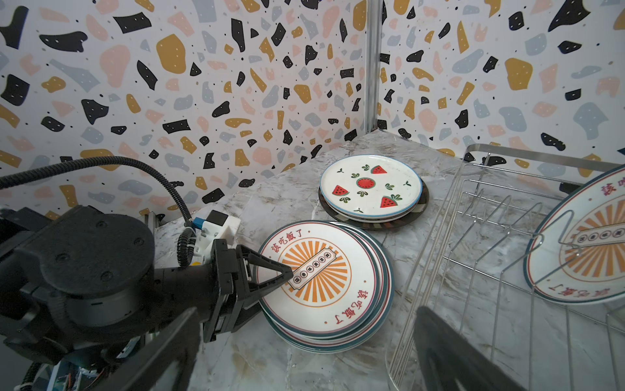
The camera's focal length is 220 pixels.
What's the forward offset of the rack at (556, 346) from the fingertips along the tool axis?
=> The rack at (556, 346) is 84 millimeters ahead.
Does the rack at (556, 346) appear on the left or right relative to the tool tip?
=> It's right for the rack at (556, 346).
